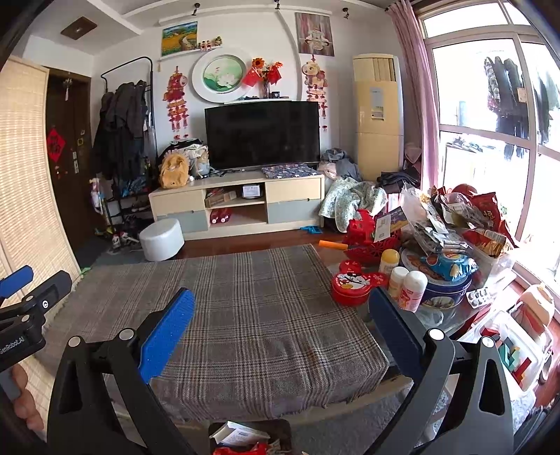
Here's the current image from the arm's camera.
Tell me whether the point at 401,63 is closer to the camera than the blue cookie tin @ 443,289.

nope

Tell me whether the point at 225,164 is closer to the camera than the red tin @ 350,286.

nope

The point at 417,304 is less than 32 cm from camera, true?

nope

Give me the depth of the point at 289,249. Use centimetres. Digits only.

77.0

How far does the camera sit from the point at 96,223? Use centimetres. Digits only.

183.6

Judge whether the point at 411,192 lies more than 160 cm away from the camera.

nope

